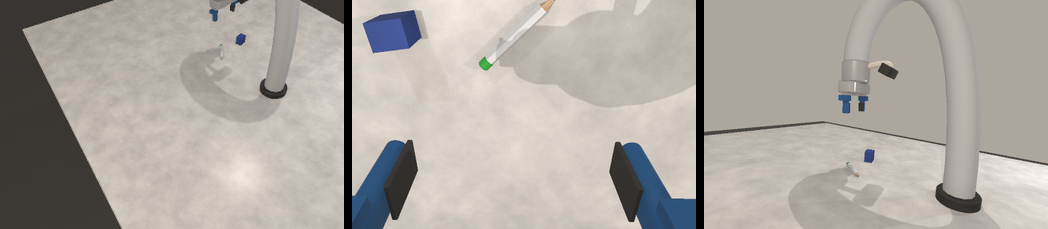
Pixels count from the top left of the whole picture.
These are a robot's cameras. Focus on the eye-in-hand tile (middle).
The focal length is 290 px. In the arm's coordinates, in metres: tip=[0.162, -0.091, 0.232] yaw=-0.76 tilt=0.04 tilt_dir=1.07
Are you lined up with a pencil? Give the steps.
Pencil: at (516, 34)
Going straight down, the gripper lands at: (516, 42)
Offset right in the picture ~ -0.001 m
Offset up in the picture ~ 0.010 m
Picture right, in the arm's axes = (cos(yaw), sin(yaw)) = (cos(-0.76), sin(-0.76)) = (0.725, -0.689)
Picture up, in the arm's axes = (-sin(yaw), cos(yaw)) = (0.689, 0.725)
Move = offset right * picture right + offset up * picture up = -0.001 * (0.725, -0.689) + 0.010 * (0.689, 0.725) = (0.006, 0.008) m
Target = tip + move = (0.162, -0.091) + (0.006, 0.008) = (0.168, -0.083) m
Distance to move = sqrt(0.006**2 + 0.008**2) = 0.010 m
Lined up (within 0.02 m)? 0.010 < 0.02, so yes
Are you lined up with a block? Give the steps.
Block: at (392, 31)
Going straight down, the gripper lands at: (516, 42)
Offset right in the picture ~ -0.098 m
Offset up in the picture ~ 0.017 m
Picture right, in the arm's axes = (cos(yaw), sin(yaw)) = (cos(-0.76), sin(-0.76)) = (0.725, -0.689)
Picture up, in the arm's axes = (-sin(yaw), cos(yaw)) = (0.689, 0.725)
Move = offset right * picture right + offset up * picture up = -0.098 * (0.725, -0.689) + 0.017 * (0.689, 0.725) = (-0.059, 0.080) m
Target = tip + move = (0.162, -0.091) + (-0.059, 0.080) = (0.103, -0.011) m
Distance to move = sqrt((-0.059)**2 + 0.080**2) = 0.099 m
Lined up (within 0.02 m)? 0.099 >= 0.02, so no
